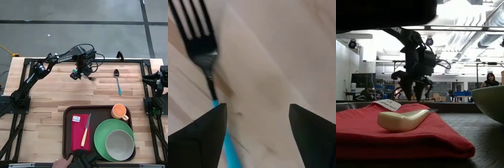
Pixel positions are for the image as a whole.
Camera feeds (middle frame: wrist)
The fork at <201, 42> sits 121 mm from the camera.
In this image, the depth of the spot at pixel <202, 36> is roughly 120 mm.
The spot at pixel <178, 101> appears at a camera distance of 127 mm.
